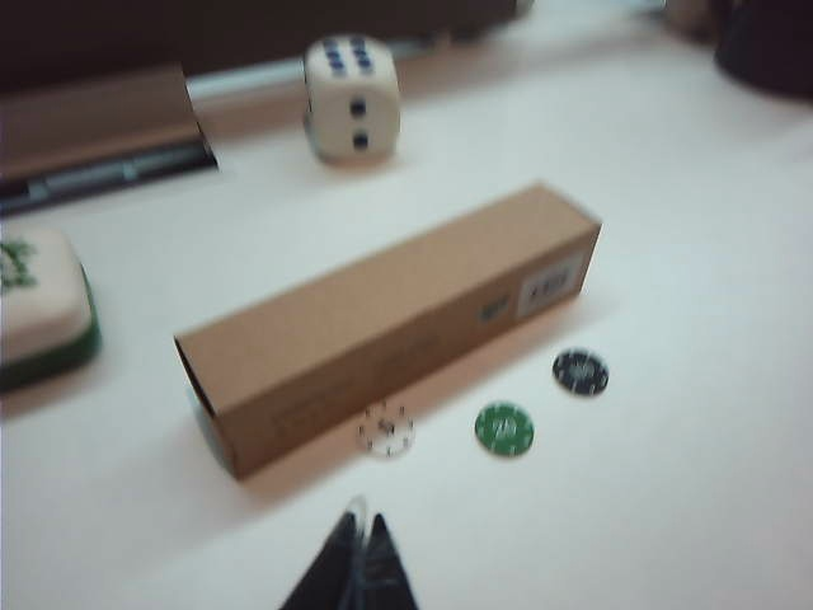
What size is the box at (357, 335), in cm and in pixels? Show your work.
Physical size ~ 28.8 cm
Endpoints: (206, 408), (596, 221)
Size in pixels = sqrt((596 - 206)**2 + (408 - 221)**2) = 433 px
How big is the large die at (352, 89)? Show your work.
Physical size ~ 11.4 cm
Endpoints: (349, 36), (356, 157)
Size in pixels = sqrt((356 - 349)**2 + (157 - 36)**2) = 121 px
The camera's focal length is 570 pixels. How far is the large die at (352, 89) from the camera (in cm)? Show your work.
Depth = focal length * physical size / size in pixels = 570 * 11.4 / 121 = 53.7 cm
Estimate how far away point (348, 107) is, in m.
0.528
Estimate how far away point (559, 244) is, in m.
0.401
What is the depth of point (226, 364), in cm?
32.6
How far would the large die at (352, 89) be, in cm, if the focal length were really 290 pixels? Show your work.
Depth = focal length * physical size / size in pixels = 290 * 11.4 / 121 = 27.3 cm
